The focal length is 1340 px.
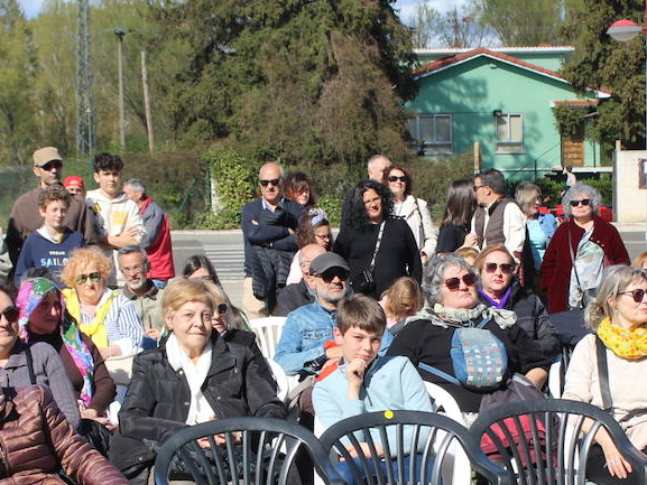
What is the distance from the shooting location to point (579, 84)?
129ft

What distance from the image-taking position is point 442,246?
9702 mm

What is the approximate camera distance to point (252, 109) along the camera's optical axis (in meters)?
37.9

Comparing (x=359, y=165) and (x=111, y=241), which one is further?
(x=359, y=165)

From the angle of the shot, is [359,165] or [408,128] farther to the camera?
[408,128]

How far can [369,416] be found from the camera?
16.7ft

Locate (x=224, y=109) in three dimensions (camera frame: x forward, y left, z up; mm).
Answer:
(40288, 2928, 3955)

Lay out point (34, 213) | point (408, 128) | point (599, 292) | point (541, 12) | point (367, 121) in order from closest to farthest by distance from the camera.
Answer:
1. point (599, 292)
2. point (34, 213)
3. point (367, 121)
4. point (408, 128)
5. point (541, 12)

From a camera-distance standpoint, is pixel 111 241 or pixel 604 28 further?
pixel 604 28

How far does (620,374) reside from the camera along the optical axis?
5.94 m

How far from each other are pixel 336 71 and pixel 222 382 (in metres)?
32.6

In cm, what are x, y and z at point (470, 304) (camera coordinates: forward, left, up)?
(647, -71, -30)

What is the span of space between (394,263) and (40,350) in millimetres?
3781

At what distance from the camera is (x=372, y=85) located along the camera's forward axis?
37.5 m

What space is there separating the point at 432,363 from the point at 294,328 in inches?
35.3

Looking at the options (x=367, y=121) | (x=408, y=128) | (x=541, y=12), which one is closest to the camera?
(x=367, y=121)

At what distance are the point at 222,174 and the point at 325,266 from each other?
30895 mm

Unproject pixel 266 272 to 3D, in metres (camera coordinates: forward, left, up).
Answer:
(9.47, 0.40, -0.21)

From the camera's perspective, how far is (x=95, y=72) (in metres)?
58.9

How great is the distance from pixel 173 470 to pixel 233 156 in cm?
3270

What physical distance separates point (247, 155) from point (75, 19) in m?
28.0

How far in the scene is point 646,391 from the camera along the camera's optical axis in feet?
19.3

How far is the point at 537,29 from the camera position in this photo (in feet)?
220
